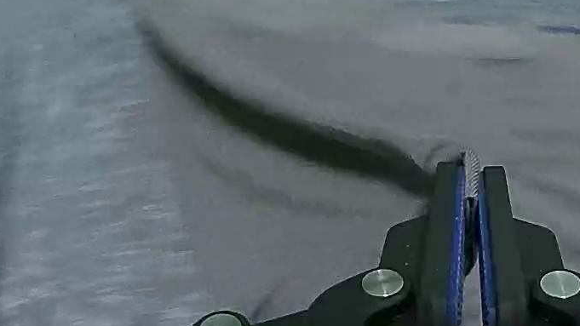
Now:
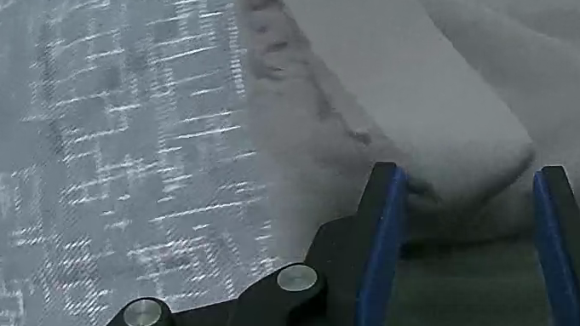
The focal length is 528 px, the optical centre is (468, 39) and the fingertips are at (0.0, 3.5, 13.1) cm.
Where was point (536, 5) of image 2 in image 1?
[525, 127]
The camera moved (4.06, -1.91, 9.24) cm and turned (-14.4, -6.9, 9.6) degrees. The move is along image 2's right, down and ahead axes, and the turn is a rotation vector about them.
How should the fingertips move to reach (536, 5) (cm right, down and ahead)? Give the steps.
In image 1: (525, 127)
Lens distortion: small
Without the rotation = (525, 127) rotated by (14.4, 6.9, -9.6) degrees = (593, -22)
Parallax in x = 593 - 536 = 57 px
Pixels from centre = 593 - 468 = 125 px
Depth = (focal length * move right - pixels from centre * move ahead) / parallax = (528 * 4.06 - 125 * 9.24) / 57 = (2143.68 - 1155) / 57 = 988.68 / 57 = 17.3 cm
Right of the camera = (x - centre x) * depth / focal length = (536 - 468) * 17.3 / 528 = 2.2 cm
Down from the camera = (y - centre y) * depth / focal length = (5 - 39) * 17.3 / 528 = -1.1 cm
From the fingertips = (right, down, depth) - fingertips = (2.2, -1.1, 17.3) - (0.0, 3.5, 13.1) = (2.2, -4.6, 4.2) cm
Between the fingers? no
